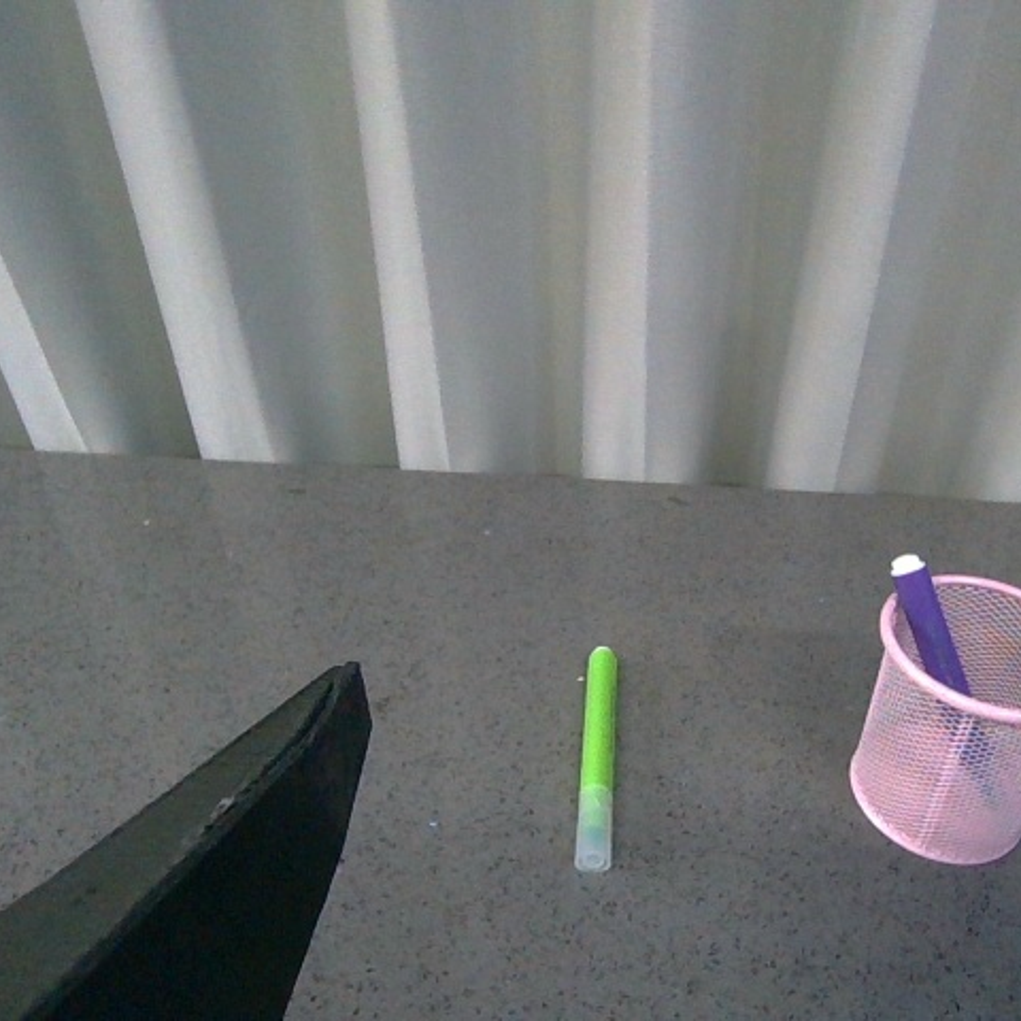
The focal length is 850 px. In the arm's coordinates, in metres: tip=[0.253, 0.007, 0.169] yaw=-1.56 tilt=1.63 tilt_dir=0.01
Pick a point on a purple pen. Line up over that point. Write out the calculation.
Purple pen: at (911, 575)
Going straight down, the gripper lands: below the picture
Offset right in the picture ~ 0.120 m
Offset up in the picture ~ 0.236 m
Picture right, in the arm's axes = (cos(yaw), sin(yaw)) = (cos(-1.56), sin(-1.56)) = (0.011, -1.000)
Picture up, in the arm's axes = (-sin(yaw), cos(yaw)) = (1.000, 0.011)
Move = offset right * picture right + offset up * picture up = 0.120 * (0.011, -1.000) + 0.236 * (1.000, 0.011) = (0.237, -0.117) m
Goal = tip + move = (0.253, 0.007) + (0.237, -0.117) = (0.490, -0.110) m
Length of the move = sqrt(0.237**2 + (-0.117)**2) = 0.264 m
Lined up to begin with (within 0.02 m)? 0.264 >= 0.02, so no
